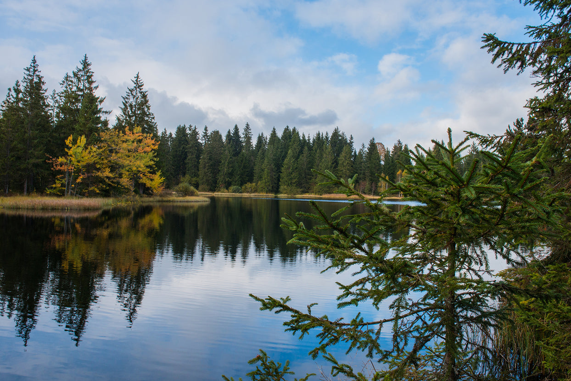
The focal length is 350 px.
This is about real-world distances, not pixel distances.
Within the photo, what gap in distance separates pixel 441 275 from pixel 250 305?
8158 millimetres

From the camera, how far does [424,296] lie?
3056mm

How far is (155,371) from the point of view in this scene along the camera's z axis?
6.49 meters

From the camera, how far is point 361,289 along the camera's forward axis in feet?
9.47

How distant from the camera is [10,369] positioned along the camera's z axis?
6200mm

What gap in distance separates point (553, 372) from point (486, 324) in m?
2.50

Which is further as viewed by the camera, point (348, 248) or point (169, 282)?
point (169, 282)

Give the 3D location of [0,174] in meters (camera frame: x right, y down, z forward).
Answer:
(-29.72, -1.72, 35.72)

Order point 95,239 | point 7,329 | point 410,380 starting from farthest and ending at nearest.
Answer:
point 95,239
point 7,329
point 410,380

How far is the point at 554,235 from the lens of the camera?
8.74 feet

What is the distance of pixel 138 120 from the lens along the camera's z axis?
47998 mm

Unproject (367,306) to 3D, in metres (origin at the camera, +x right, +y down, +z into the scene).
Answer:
(2.45, 3.46, 10.49)

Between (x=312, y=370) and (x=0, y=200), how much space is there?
120ft

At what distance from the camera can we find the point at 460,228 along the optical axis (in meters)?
2.64

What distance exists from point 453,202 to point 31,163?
42982 millimetres

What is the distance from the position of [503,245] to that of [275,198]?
240 feet

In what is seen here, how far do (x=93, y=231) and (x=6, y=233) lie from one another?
425 cm

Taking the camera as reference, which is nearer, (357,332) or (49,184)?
(357,332)

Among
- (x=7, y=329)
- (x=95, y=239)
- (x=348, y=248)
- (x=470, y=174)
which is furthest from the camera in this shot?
(x=95, y=239)

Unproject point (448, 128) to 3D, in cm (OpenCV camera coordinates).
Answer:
(116, -44, 251)

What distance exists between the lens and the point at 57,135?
3899cm

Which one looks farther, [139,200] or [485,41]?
[139,200]

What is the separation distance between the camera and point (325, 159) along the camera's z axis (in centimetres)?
7949
